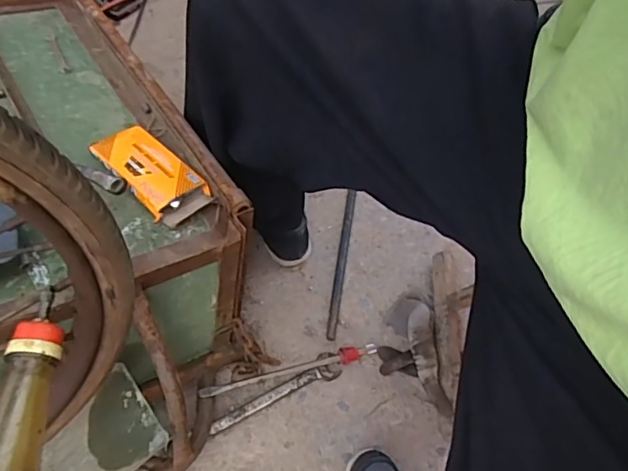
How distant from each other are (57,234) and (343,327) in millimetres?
573

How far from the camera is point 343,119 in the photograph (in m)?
0.50

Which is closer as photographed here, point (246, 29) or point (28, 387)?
point (28, 387)

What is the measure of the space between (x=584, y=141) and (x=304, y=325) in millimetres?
600

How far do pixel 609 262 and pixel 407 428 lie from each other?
0.54 meters

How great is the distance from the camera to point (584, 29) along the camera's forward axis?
0.29 m

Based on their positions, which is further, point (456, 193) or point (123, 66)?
point (123, 66)

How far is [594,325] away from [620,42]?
165 mm

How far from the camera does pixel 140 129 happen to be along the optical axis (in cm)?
69.2

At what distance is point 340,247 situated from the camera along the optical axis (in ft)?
3.08

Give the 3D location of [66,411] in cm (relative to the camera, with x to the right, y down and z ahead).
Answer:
(-23.6, 16.8, 50.0)

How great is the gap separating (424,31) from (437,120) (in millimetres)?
95

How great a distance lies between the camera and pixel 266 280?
35.24 inches

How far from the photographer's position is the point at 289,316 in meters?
0.86

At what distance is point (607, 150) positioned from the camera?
30.3 centimetres

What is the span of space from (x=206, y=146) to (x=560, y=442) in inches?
20.20

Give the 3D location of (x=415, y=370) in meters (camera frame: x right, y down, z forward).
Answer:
(0.156, 0.207, 0.805)

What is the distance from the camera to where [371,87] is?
0.50m

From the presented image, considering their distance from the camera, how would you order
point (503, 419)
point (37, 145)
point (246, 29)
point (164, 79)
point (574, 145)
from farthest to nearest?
point (164, 79) → point (246, 29) → point (503, 419) → point (574, 145) → point (37, 145)

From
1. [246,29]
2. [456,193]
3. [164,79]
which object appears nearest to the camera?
[456,193]

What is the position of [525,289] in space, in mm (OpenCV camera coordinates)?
(177, 45, 438)

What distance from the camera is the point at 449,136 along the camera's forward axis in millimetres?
473

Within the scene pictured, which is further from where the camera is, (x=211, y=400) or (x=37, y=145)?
(x=211, y=400)
